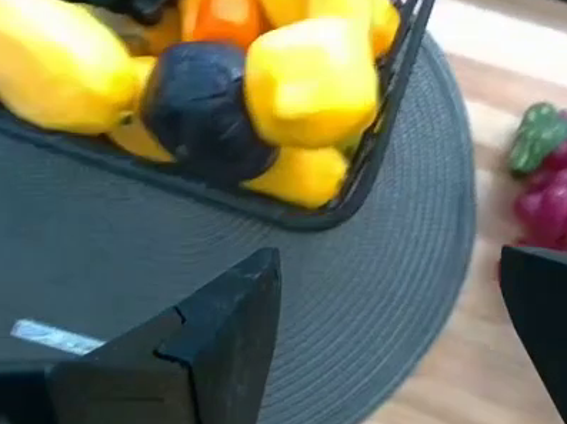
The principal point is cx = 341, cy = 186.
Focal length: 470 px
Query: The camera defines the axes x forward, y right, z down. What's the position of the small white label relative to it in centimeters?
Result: 26.8, -18.7, 8.6
